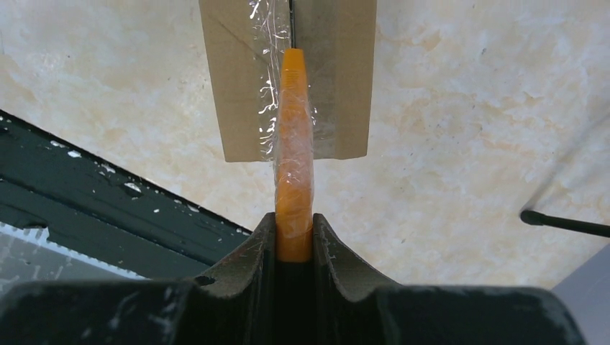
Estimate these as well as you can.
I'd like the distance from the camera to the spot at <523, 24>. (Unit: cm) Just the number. 30.2
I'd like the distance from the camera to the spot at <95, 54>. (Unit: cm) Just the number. 27.1
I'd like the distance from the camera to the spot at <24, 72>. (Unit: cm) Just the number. 27.0
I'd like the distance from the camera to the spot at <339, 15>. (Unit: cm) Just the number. 16.6
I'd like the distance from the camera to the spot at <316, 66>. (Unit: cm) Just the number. 17.5
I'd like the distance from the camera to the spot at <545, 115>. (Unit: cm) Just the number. 34.9
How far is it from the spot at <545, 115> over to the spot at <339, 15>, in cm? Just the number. 31.3
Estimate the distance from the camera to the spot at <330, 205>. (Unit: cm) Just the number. 36.8
